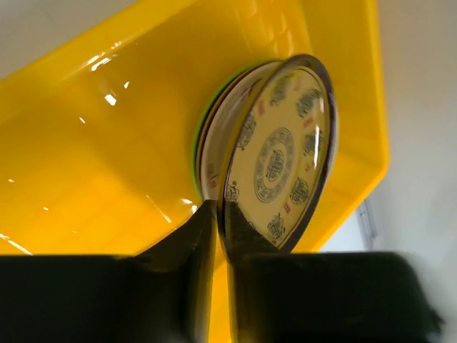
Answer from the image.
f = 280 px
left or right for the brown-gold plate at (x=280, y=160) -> Hmm, right.
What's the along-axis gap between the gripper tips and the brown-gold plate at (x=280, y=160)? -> Approximately 6.7 cm.
